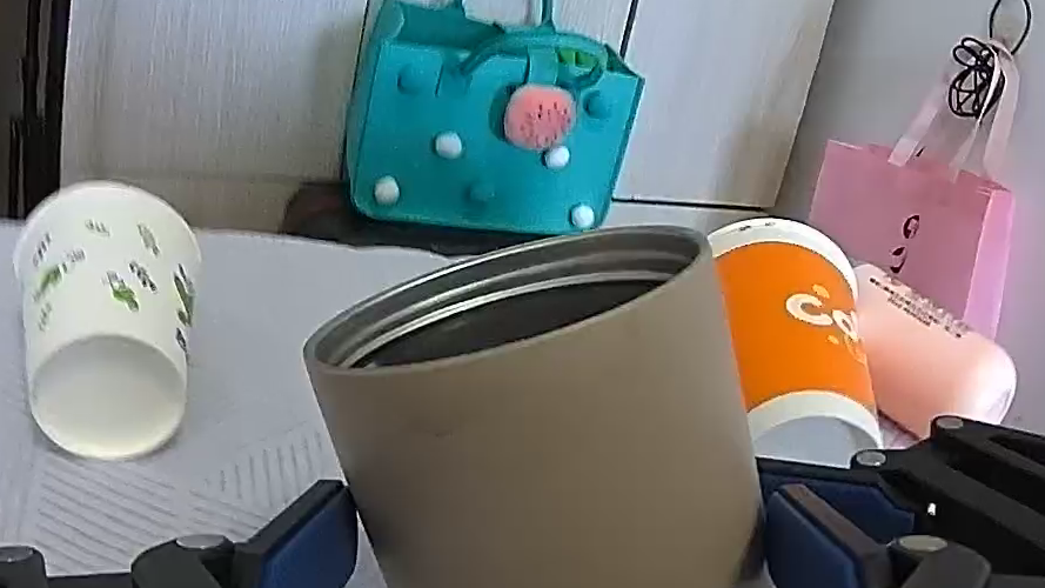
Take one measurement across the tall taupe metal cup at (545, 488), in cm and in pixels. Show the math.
Real span ≈ 6.5 cm
Opposite edges: (365, 526), (751, 445)
Apparent span = sqrt((751 - 365)^2 + (526 - 445)^2) = 394 px
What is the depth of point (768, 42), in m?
1.25
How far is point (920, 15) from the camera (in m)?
1.13
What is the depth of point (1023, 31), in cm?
95.4
